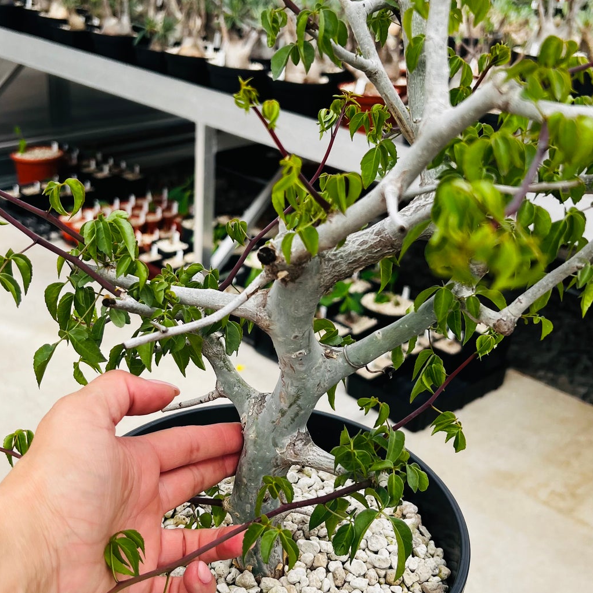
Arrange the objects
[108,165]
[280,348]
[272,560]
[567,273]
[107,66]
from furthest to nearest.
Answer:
[108,165] → [107,66] → [272,560] → [280,348] → [567,273]

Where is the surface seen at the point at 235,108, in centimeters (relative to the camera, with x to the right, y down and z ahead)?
(-17, -54, 220)

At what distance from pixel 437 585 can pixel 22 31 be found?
9.04 ft

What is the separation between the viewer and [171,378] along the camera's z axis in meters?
2.23

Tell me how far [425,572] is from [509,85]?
744mm

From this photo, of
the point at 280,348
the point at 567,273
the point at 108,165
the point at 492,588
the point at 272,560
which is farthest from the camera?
the point at 108,165

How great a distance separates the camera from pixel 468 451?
2.01 m

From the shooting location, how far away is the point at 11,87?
12.3 ft

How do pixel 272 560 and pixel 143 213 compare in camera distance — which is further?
pixel 143 213

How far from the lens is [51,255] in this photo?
9.65 feet

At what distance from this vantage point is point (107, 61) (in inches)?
102

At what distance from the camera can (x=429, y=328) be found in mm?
847

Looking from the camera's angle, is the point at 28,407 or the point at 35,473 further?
the point at 28,407

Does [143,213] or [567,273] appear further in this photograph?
[143,213]

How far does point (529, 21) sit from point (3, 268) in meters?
2.41

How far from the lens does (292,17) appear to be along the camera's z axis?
230 centimetres

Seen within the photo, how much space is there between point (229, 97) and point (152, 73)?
376 millimetres

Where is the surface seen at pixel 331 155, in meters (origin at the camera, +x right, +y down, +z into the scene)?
(0.09, -0.37, 2.03)

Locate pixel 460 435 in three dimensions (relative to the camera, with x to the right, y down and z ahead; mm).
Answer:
(188, 159, 874)

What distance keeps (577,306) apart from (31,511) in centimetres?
254

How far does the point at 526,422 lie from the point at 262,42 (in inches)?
60.8

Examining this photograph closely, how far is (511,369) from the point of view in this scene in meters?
2.44

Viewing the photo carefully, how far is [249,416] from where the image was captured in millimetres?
967
